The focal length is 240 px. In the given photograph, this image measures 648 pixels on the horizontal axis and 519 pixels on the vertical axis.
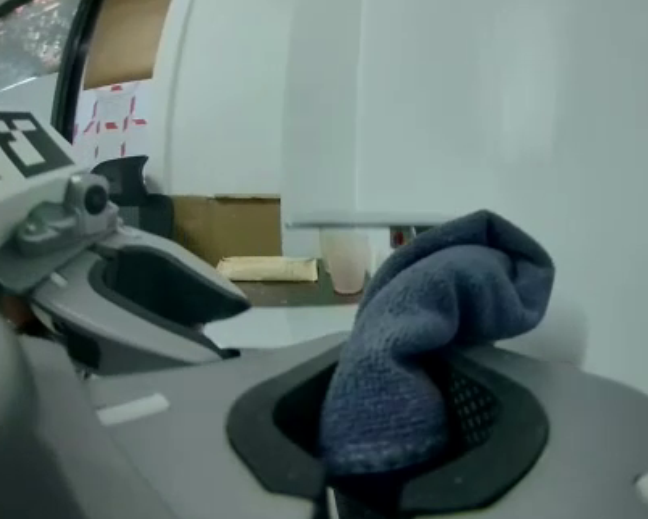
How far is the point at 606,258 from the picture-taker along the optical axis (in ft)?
0.210

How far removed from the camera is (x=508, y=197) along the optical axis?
125 millimetres

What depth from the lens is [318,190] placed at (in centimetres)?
60.9

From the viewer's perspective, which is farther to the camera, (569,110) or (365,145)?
(365,145)

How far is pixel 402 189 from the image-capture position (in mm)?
307

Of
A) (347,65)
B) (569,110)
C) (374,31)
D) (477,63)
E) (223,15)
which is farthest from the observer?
(223,15)

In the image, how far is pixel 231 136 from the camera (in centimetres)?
83.5

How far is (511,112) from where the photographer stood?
108 millimetres

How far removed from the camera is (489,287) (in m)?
0.075

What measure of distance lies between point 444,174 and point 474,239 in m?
0.146

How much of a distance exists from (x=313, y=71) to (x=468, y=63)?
517 mm

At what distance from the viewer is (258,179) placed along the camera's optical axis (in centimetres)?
87.8

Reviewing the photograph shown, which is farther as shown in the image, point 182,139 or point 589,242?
point 182,139

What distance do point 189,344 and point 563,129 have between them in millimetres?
215

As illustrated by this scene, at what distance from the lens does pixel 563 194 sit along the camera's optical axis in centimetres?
8.4

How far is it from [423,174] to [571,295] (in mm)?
198

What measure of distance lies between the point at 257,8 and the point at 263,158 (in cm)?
61.9

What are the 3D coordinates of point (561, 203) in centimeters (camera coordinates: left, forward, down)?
(-12.2, 8.6, -2.5)

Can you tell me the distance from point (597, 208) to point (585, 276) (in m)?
0.035

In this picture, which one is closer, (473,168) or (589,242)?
(589,242)

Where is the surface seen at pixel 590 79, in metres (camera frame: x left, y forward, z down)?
(-0.123, 0.050, -0.083)

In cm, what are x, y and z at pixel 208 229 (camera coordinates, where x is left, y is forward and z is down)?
(43.2, 91.3, -10.0)

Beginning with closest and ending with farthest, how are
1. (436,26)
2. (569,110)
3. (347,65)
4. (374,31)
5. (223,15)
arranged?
(569,110), (436,26), (374,31), (347,65), (223,15)
